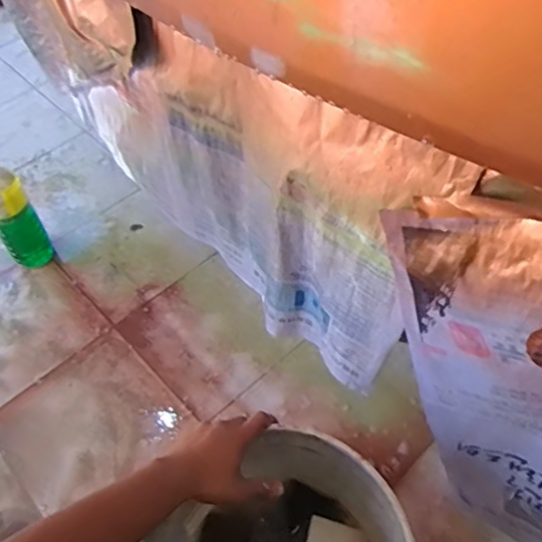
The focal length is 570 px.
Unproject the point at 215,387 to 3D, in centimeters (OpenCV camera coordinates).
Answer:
(-10.7, 22.5, 111.4)

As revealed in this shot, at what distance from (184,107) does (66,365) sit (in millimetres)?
724

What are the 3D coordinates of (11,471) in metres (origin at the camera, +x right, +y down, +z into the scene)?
(-0.477, 0.369, 1.050)

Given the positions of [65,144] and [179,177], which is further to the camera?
[65,144]

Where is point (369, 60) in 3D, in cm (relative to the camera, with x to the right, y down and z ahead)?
(6.4, -13.7, 37.2)

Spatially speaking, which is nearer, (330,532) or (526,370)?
(526,370)

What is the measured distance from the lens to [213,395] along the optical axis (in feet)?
3.62

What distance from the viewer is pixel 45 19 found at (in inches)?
35.38

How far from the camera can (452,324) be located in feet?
1.71

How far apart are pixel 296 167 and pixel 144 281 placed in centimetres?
81.8

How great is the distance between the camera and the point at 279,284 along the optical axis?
0.69 metres

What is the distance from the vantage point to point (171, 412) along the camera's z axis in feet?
3.57

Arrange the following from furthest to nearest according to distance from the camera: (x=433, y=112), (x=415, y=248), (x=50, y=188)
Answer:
(x=50, y=188) → (x=415, y=248) → (x=433, y=112)

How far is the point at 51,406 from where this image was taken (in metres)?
1.12

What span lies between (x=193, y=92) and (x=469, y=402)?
0.45m

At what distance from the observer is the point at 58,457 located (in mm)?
1052

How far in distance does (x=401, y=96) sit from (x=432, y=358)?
0.31 m

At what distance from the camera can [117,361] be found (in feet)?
3.82

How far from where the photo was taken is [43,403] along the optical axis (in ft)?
3.70

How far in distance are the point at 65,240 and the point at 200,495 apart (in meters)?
0.94

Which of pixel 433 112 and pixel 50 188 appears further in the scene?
pixel 50 188

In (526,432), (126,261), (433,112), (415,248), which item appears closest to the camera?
(433,112)

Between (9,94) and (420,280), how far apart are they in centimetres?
164.2
